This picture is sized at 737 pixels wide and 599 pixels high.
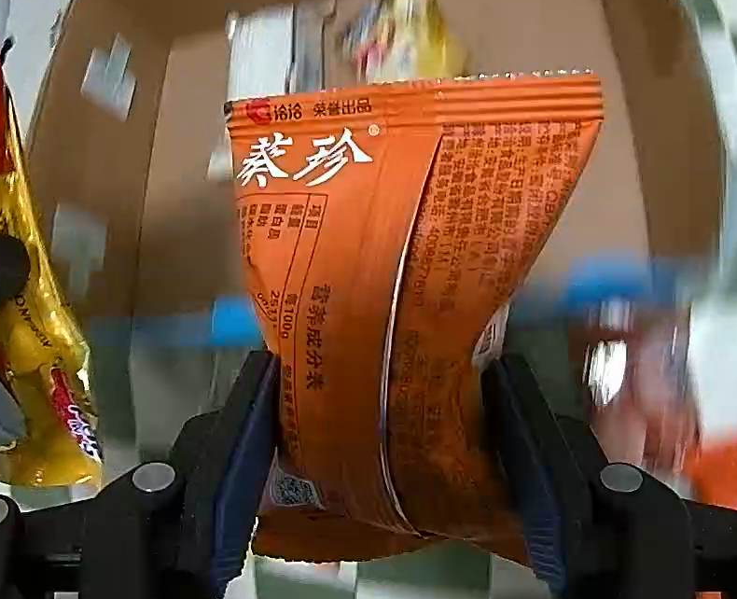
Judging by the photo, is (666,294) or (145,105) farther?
(145,105)

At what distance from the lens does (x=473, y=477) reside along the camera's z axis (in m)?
0.107

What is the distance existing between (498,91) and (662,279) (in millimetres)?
102

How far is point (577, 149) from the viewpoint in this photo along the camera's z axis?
96 millimetres

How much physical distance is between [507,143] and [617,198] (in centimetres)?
19.6

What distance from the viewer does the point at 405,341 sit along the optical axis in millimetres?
104

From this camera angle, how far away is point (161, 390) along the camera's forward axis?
0.358 meters

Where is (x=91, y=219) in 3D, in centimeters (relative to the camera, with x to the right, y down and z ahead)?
(-18.0, -4.7, 34.4)

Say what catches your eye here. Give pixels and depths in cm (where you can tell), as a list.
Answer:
- orange snack packet [409,239]: 10.2 cm
- open cardboard box [623,34]

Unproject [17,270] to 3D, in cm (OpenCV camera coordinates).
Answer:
(-11.0, -0.5, 15.7)

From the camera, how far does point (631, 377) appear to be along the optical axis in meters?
0.254

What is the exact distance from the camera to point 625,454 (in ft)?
0.824

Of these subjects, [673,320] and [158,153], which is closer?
[673,320]

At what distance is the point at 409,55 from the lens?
11.09 inches

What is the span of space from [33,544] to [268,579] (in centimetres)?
29.0

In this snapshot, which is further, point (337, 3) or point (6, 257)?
point (337, 3)

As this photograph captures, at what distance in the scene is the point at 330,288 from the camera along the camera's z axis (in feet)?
0.350

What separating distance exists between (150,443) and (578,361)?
268 millimetres
